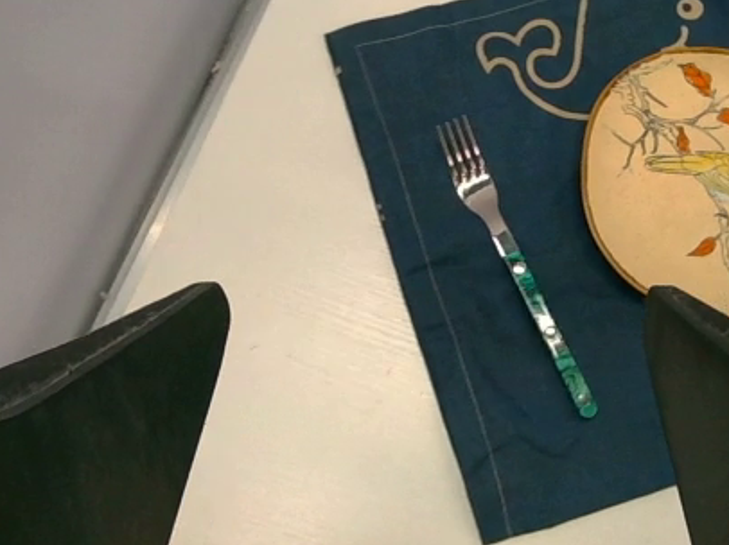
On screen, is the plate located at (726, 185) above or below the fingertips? above
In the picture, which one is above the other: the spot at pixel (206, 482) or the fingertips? the fingertips
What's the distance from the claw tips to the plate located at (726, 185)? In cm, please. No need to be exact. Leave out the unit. 38
